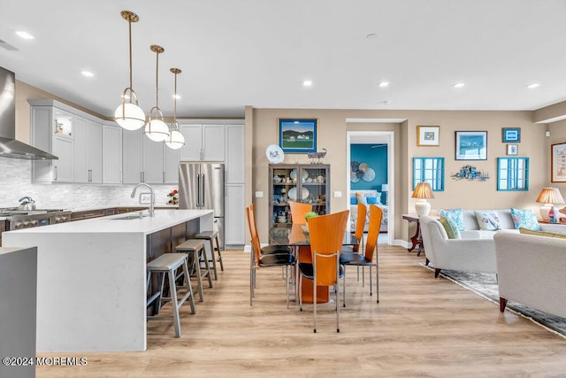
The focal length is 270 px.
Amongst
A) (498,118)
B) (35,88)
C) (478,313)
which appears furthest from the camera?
(498,118)

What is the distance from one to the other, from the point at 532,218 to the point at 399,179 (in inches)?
83.4

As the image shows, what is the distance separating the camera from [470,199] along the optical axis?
513cm

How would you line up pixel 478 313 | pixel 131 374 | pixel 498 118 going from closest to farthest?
pixel 131 374 < pixel 478 313 < pixel 498 118

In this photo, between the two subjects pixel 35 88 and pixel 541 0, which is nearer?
pixel 541 0

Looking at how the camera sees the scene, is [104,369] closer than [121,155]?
Yes

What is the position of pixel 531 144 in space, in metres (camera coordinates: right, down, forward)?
(4.70, -0.84, 5.12)

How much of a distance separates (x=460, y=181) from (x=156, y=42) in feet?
17.7

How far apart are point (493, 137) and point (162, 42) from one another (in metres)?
5.75

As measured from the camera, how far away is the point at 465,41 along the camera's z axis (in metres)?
2.72

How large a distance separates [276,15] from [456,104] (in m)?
3.98

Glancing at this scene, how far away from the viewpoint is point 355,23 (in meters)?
2.44

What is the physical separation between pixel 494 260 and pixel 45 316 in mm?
4430

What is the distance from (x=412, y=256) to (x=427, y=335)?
8.83 ft

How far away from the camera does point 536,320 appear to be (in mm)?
2393

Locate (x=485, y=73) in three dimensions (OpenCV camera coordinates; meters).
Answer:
(2.61, -1.49, 3.48)

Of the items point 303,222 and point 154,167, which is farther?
point 154,167

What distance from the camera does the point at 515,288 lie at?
2.42m

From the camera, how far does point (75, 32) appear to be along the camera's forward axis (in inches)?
100

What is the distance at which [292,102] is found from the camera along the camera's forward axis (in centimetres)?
470

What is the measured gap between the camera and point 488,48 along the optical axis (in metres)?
2.86

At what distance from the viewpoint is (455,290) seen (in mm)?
3092

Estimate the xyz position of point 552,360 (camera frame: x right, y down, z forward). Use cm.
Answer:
(184, 117, 185)
